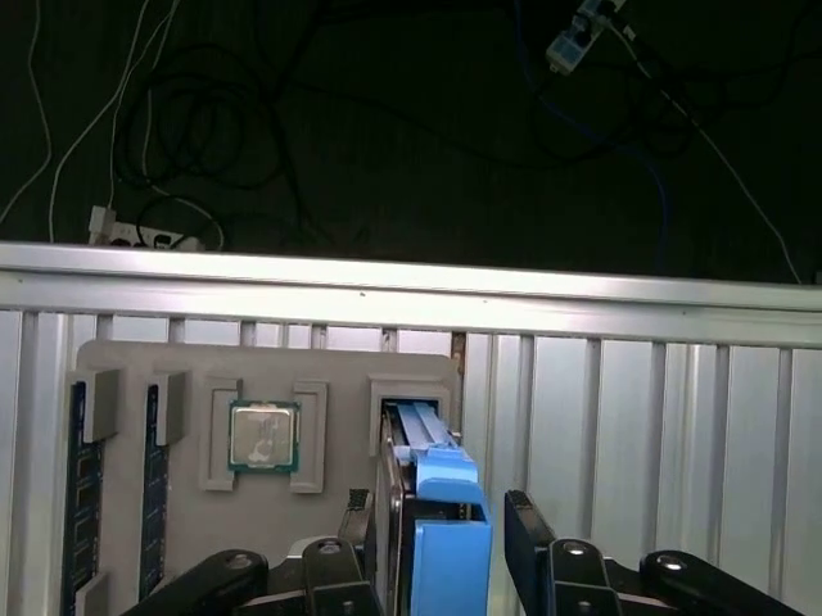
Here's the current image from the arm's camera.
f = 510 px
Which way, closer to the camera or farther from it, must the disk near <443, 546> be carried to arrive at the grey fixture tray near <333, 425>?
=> farther
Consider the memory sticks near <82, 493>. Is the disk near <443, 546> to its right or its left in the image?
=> right
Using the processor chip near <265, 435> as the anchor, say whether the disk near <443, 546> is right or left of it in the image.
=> right
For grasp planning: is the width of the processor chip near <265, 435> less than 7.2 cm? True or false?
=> true
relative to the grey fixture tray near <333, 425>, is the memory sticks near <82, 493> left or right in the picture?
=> left
